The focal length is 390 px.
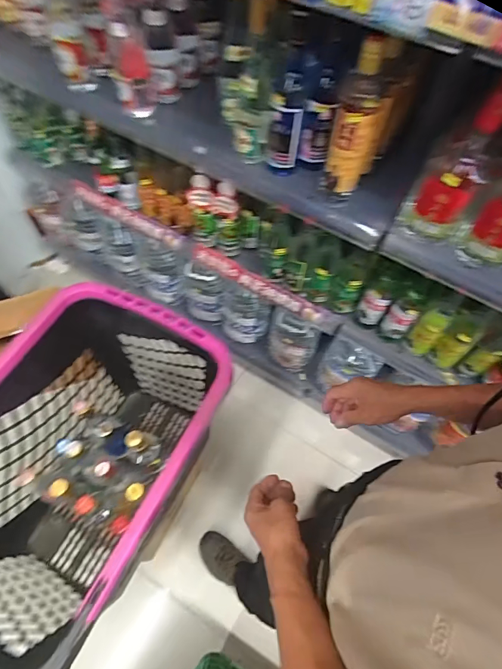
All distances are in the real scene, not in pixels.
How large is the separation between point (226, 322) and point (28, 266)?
995 millimetres

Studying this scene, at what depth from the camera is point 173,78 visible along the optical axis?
85.0 centimetres

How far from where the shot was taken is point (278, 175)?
0.78 m

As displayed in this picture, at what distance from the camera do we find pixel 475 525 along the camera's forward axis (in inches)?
10.02

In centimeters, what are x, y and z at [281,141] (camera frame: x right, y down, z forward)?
(5.5, -35.5, 72.5)

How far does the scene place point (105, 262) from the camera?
1441 mm

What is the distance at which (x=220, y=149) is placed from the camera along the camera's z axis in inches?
31.26

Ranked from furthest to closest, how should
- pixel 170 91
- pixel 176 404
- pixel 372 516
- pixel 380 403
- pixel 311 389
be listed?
pixel 311 389 → pixel 176 404 → pixel 170 91 → pixel 380 403 → pixel 372 516

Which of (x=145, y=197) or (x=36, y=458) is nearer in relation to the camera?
(x=36, y=458)

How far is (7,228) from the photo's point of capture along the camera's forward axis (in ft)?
5.06

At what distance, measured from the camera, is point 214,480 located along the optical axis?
1.25m

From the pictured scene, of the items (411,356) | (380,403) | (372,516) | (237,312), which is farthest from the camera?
(237,312)

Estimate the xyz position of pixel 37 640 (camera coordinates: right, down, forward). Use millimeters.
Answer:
(-329, 472, 610)

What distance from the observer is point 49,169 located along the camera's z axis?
4.135 feet

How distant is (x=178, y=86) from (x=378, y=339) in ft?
2.46

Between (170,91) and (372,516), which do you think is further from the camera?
(170,91)

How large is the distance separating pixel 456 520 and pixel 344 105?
0.59 meters

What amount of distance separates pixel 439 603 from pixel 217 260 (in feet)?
3.18

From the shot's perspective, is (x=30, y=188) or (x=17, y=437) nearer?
(x=17, y=437)

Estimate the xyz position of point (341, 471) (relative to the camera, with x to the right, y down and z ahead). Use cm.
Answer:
(30.3, 45.6, 131.6)

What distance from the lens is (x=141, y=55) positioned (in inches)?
31.88

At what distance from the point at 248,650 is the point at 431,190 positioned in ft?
4.04

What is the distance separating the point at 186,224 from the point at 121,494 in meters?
0.71
